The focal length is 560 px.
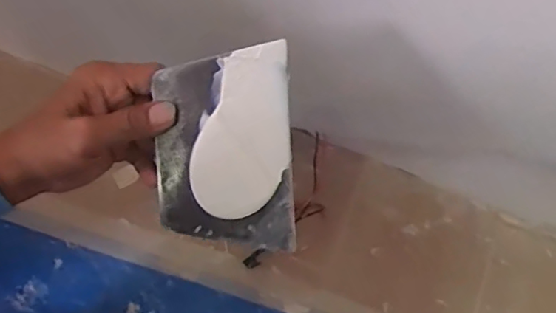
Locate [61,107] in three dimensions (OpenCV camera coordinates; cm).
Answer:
(-14.3, -3.3, 37.1)

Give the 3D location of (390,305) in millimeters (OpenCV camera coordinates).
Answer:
(150, 200, 746)

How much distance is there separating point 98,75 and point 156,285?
1.409 feet

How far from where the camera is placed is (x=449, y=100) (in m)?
0.483

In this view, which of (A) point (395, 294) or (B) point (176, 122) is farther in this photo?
(A) point (395, 294)

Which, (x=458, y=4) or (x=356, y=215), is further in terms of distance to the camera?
(x=356, y=215)

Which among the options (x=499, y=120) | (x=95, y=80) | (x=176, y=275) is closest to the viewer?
(x=95, y=80)

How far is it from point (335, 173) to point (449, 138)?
0.822 feet

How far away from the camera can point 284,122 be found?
0.391m

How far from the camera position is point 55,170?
374 millimetres

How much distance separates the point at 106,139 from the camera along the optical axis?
0.371 metres

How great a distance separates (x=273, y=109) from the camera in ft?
1.278

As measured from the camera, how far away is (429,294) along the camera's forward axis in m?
0.754

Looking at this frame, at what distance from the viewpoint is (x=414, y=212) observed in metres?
0.794

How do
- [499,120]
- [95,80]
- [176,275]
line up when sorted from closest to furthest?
[95,80] < [499,120] < [176,275]

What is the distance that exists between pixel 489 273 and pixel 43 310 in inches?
23.35

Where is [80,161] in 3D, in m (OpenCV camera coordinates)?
(-0.131, 0.003, 0.372)

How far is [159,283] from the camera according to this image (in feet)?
2.440

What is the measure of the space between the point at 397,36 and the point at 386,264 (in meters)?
0.412

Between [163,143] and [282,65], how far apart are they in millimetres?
103

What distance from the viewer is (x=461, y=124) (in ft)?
1.693

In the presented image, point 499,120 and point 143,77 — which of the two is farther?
point 499,120
